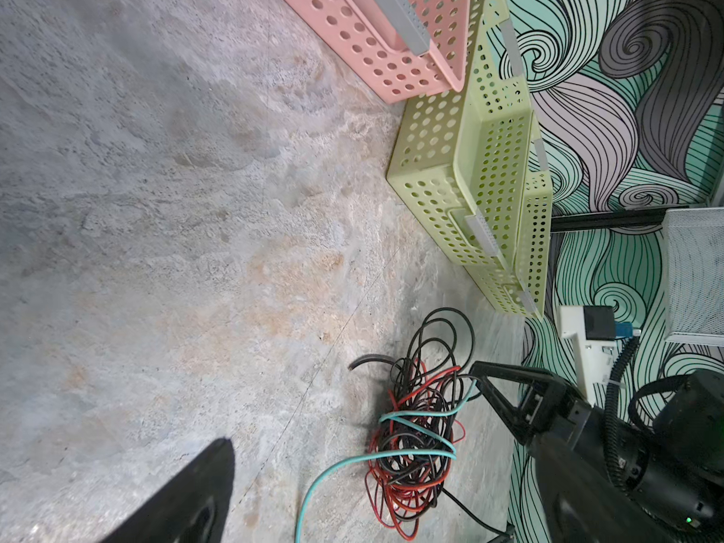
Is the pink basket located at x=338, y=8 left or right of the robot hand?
left
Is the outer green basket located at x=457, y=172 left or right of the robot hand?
right
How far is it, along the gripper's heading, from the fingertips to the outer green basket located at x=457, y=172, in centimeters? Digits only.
22.6
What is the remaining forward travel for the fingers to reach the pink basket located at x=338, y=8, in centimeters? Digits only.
22.4
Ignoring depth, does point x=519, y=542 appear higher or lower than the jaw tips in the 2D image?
lower
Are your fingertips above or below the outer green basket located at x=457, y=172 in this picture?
below
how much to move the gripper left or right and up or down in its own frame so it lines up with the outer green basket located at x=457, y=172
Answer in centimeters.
6.9 right and 3.5 up
